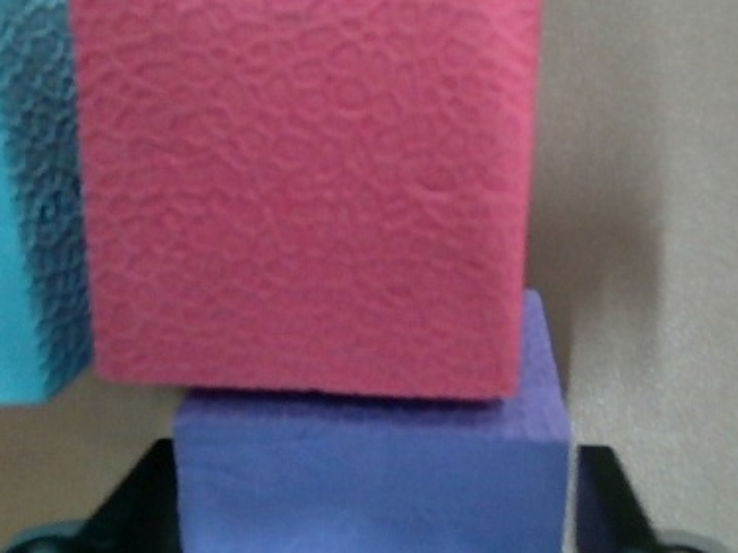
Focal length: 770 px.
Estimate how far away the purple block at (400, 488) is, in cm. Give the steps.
Physical size ≈ 6.0 cm
Edges: (179, 502), (568, 479)
Apparent size = sqrt((568 - 179)^2 + (502 - 479)^2) = 390 px
Depth = focal length * physical size / apparent size = 770 * 6.0 / 390 = 11.8 cm
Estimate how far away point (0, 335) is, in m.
0.105
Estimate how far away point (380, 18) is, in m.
0.094
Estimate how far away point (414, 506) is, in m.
0.116
